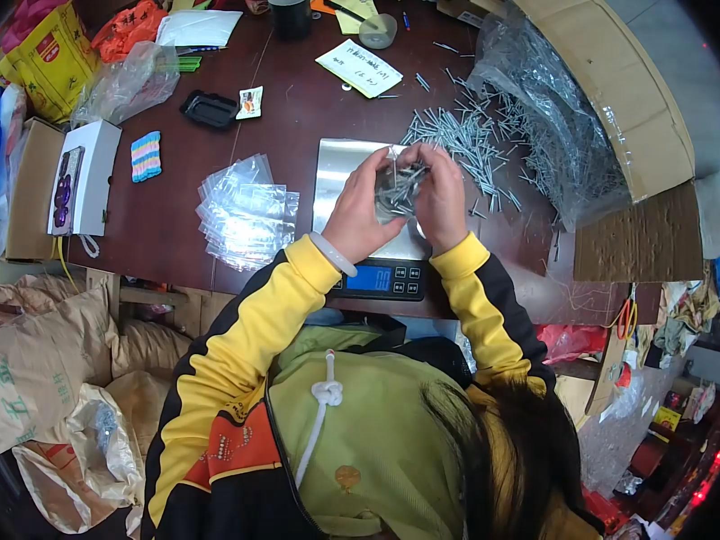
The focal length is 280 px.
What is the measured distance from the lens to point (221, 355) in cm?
26.2

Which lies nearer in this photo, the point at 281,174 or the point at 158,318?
the point at 281,174

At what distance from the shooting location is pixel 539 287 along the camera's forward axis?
433 mm

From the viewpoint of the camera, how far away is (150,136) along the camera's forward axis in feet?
1.128

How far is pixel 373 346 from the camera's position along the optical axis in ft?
1.289

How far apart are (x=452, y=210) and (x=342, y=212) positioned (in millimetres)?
112

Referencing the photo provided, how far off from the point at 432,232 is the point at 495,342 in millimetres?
152

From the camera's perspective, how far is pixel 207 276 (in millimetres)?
379

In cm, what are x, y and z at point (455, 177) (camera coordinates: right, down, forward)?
(10.0, -9.5, 26.3)

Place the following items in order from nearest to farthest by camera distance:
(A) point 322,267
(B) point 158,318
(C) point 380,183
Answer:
(A) point 322,267
(C) point 380,183
(B) point 158,318

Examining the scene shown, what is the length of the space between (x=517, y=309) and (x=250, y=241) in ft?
1.224

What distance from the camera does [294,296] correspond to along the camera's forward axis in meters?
0.277

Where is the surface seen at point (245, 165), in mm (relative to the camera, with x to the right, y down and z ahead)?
(-173, -160, 376)

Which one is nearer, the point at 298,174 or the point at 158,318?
the point at 298,174

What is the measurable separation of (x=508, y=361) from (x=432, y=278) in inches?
6.54

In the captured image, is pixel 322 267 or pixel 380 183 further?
pixel 380 183

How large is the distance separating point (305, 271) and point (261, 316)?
0.221 feet

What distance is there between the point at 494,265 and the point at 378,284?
0.162m

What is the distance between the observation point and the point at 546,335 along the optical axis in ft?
2.327

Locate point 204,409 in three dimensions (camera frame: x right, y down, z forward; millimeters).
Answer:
(-154, 141, 221)

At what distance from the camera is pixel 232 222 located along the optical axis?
0.375 m

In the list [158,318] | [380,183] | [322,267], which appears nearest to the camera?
[322,267]

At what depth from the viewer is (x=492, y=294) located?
0.291m
